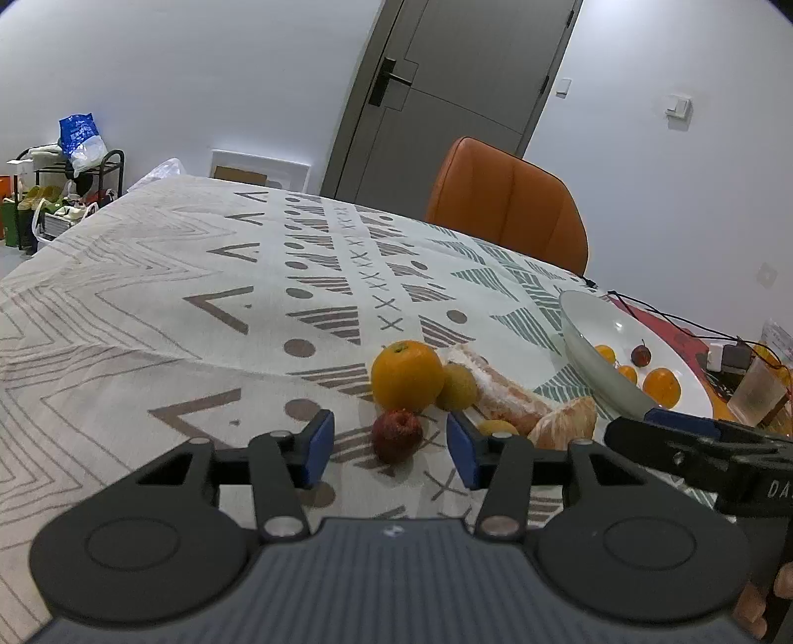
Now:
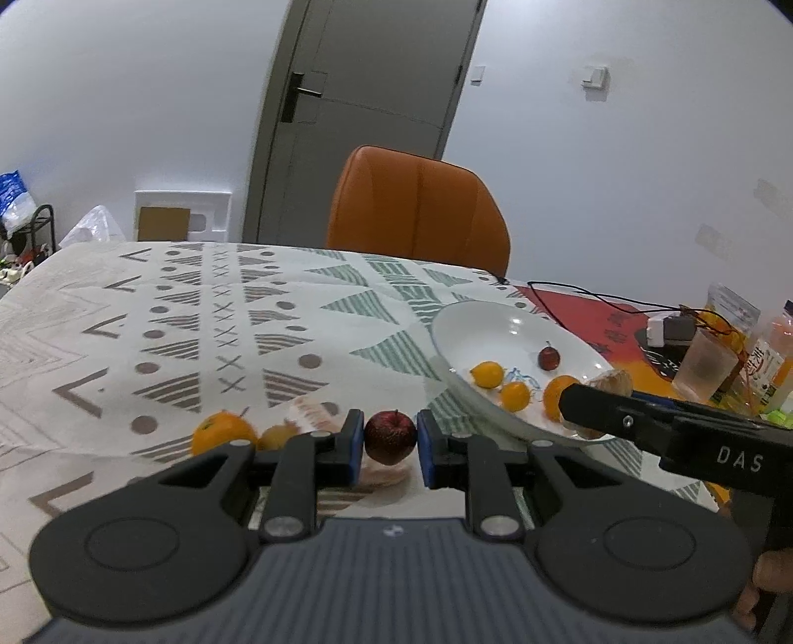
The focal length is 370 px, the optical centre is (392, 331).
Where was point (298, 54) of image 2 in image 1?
[392, 41]
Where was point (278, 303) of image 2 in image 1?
[412, 262]
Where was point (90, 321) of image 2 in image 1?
[217, 243]
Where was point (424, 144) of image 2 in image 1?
[504, 148]
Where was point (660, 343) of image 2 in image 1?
[718, 368]
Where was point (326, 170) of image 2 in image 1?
[407, 158]
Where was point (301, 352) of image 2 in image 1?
[448, 307]
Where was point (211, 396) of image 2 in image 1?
[371, 330]
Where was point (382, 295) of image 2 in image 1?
[498, 275]
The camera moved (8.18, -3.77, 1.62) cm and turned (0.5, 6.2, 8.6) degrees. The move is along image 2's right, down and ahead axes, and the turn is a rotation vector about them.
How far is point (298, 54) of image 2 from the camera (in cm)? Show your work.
Same point in image 1: (392, 41)
Lens distortion: too large to triangulate
Depth ≈ 119.9 cm
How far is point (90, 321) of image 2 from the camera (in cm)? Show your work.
Same point in image 1: (217, 243)
Lens distortion: too large to triangulate
Depth ≈ 24.4 cm
